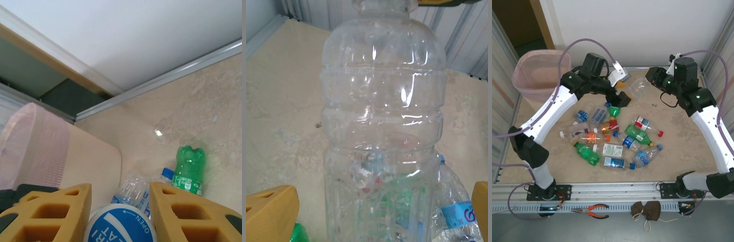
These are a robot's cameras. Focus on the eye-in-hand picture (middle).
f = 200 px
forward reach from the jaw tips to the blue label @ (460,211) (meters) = 0.171
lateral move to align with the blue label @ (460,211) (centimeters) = 13.7 right
